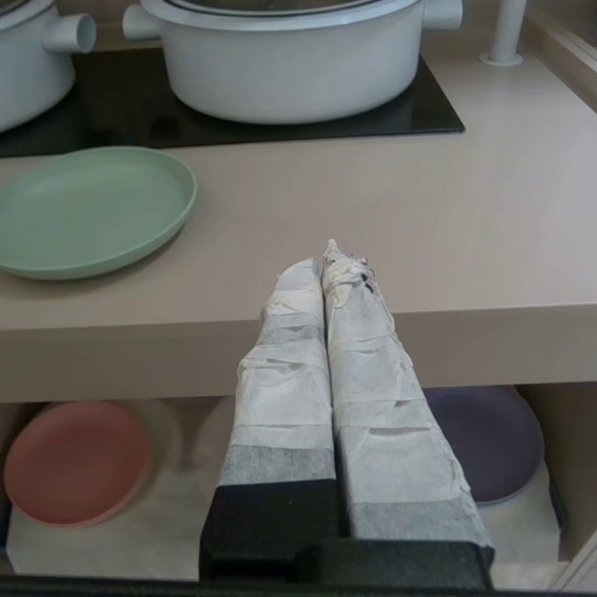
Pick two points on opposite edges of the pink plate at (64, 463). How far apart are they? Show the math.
Physical size ≈ 19.5 cm
Endpoints: (5, 463), (148, 463)
Size in the image = 148 − 5 = 143 px
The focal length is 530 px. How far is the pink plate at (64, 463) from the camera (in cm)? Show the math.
Depth = focal length × physical size ÷ size in the image = 530 × 19.5 ÷ 143 = 72.3 cm
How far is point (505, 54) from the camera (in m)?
0.661
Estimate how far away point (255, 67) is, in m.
0.526
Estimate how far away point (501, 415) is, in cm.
73.0
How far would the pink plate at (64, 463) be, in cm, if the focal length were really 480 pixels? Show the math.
Depth = focal length × physical size ÷ size in the image = 480 × 19.5 ÷ 143 = 65.5 cm
